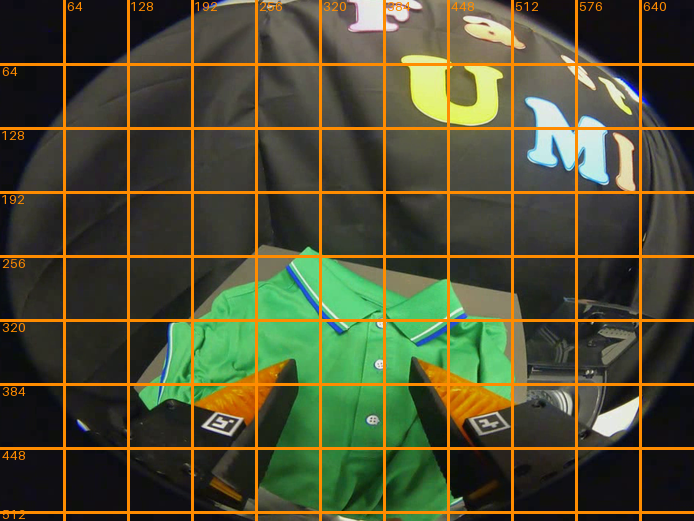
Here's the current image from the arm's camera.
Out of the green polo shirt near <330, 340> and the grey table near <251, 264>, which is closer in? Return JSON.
{"answer": "green polo shirt"}

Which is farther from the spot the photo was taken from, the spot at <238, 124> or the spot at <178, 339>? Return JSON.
{"answer": "spot at <238, 124>"}

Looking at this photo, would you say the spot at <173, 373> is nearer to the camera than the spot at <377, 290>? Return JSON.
{"answer": true}

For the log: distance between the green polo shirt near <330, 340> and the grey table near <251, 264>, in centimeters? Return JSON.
{"answer_cm": 21.5}

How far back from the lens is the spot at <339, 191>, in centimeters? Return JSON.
{"answer_cm": 77.8}

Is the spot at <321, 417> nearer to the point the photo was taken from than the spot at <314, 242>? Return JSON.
{"answer": true}

